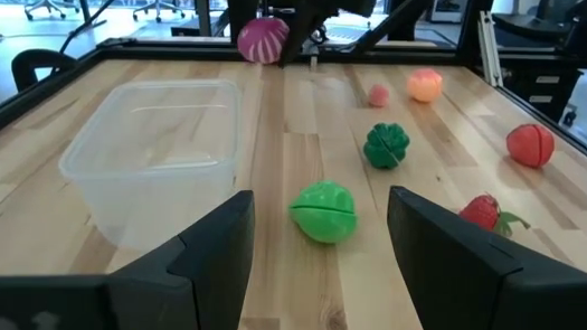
check: width of the dark green toy pepper at 387,138 < 81 millimetres? (yes/no)
Answer:
Yes
What depth would a depth sensor at the camera report for the dark green toy pepper at 387,138? (Unit: mm)
Answer:
384
For the log: distance between the round red toy fruit at 529,141 and the dark green toy pepper at 387,138? (Unit: mm)
Answer:
166
depth from camera for the round red toy fruit at 529,141
(Unit: mm)
Answer:
401
